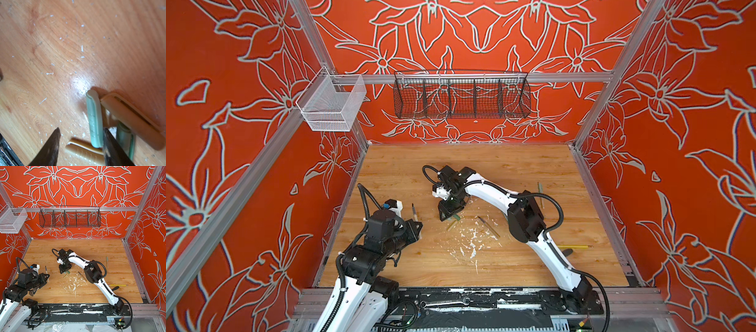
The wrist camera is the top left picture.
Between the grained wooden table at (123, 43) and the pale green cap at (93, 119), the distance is 7.0 centimetres.
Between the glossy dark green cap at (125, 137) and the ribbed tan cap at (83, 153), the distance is 6.3 centimetres.
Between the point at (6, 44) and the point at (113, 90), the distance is 15.8 centimetres.
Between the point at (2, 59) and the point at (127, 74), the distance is 18.3 centimetres.
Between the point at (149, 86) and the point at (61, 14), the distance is 9.9 centimetres.
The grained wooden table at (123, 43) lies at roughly 7.4 centimetres from the camera.
